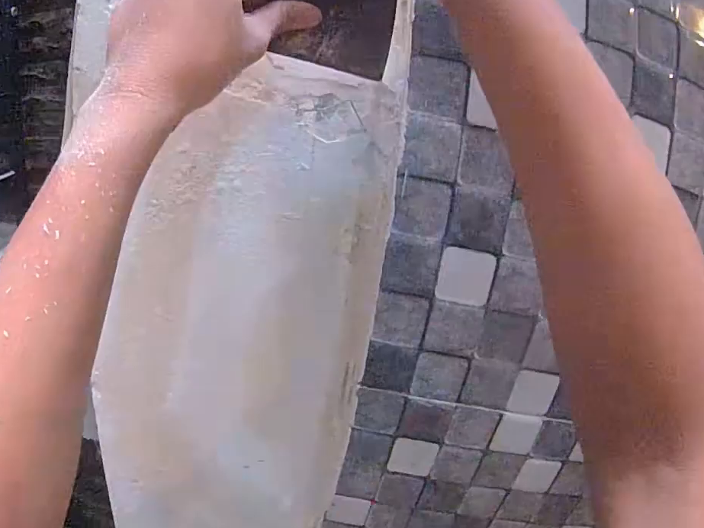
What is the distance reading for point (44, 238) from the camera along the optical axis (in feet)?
0.483

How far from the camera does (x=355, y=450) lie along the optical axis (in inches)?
15.10

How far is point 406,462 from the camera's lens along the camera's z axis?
380 millimetres

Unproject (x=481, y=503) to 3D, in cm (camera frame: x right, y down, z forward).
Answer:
(13.2, 21.5, 38.7)

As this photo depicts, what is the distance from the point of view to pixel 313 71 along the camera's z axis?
30.1 centimetres

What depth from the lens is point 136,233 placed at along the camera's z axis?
0.347 m

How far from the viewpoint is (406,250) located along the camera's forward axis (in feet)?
1.070

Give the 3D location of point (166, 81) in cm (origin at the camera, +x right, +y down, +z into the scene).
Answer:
(-7.3, -7.9, 17.5)

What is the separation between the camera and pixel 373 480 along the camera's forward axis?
0.390 metres

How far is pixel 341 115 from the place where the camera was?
0.313 meters

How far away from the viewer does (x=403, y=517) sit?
0.403 m

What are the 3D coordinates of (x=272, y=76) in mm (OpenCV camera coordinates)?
(-50, -132, 306)
